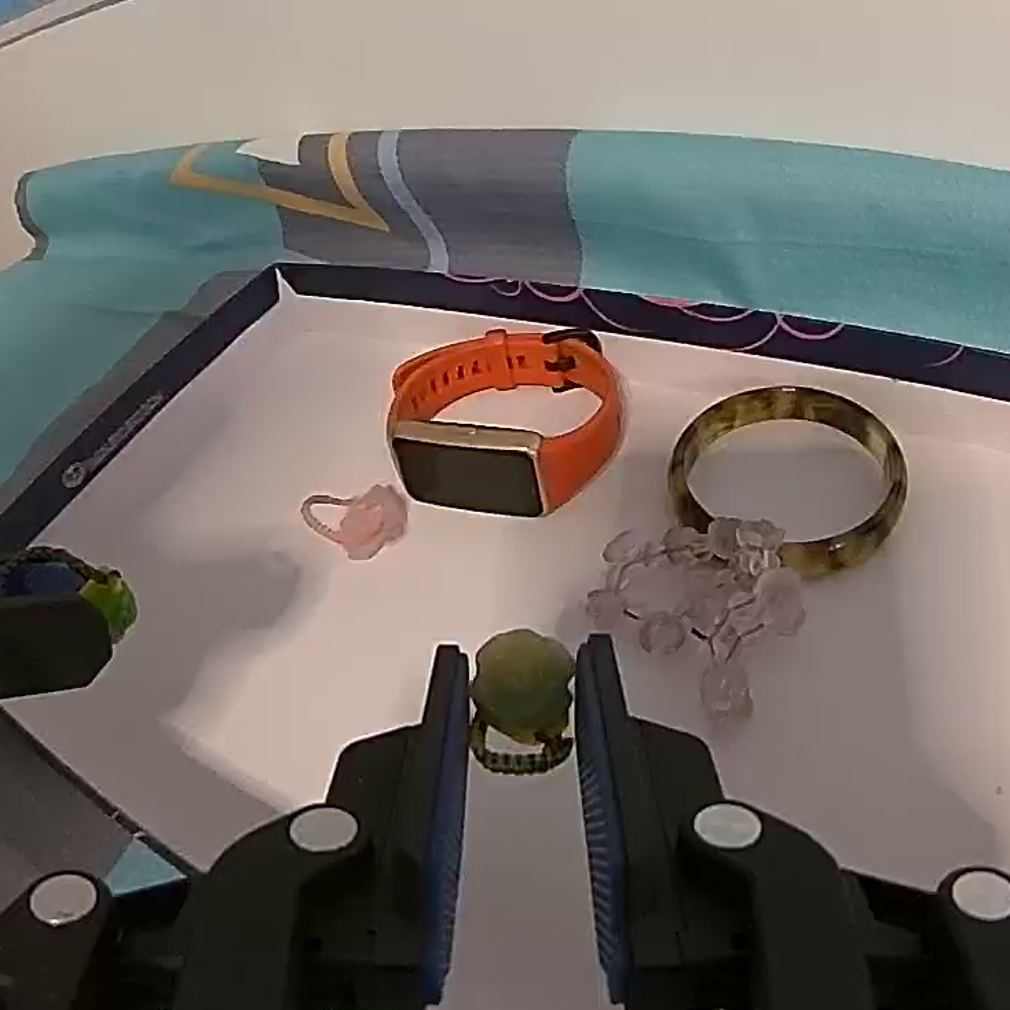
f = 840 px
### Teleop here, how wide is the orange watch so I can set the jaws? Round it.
Side to side, the width of the orange watch is about 0.06 meters.

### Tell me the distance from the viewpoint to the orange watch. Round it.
The orange watch has a depth from the camera of 0.22 meters.

